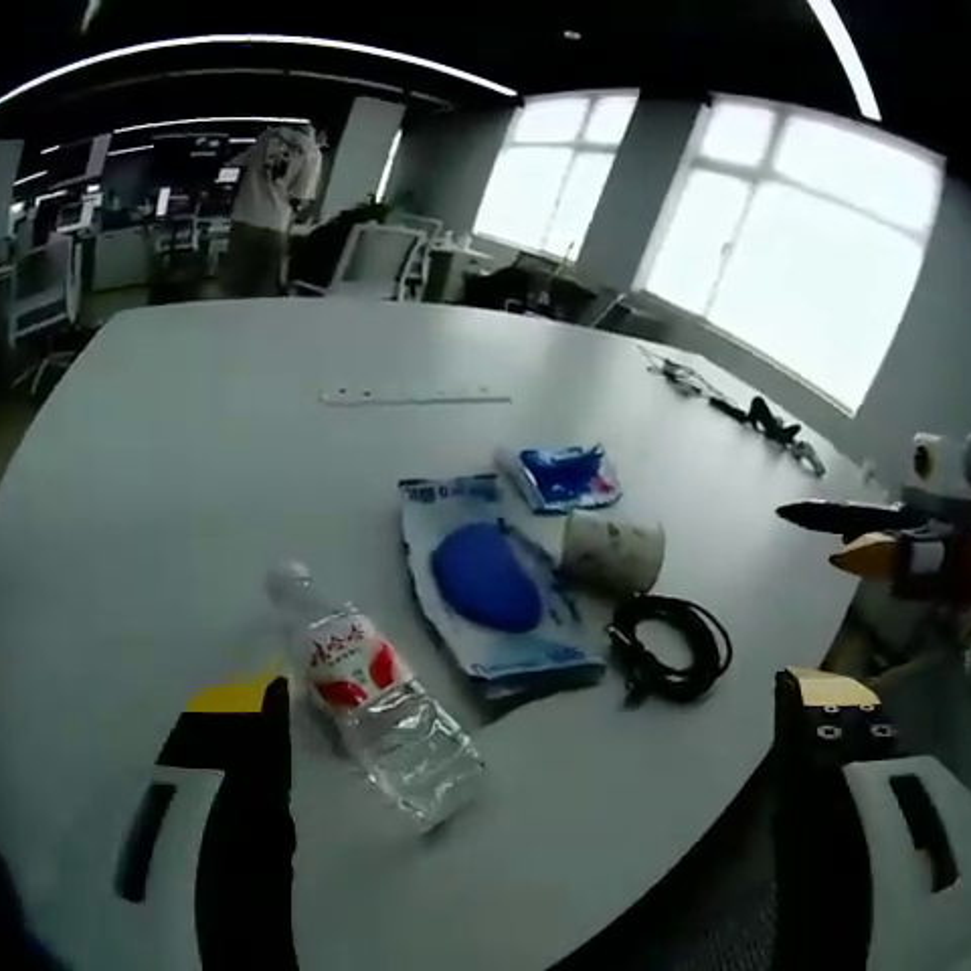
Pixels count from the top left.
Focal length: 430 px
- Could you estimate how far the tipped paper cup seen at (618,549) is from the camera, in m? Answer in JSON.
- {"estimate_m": 0.343}
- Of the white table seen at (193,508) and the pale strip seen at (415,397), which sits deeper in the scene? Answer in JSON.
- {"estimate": "pale strip"}
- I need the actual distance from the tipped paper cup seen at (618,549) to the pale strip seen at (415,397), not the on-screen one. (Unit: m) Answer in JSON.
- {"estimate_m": 0.370}
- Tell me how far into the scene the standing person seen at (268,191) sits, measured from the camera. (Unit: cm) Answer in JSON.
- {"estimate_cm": 164.6}
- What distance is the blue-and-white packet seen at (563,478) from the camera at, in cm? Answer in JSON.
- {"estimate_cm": 48.0}
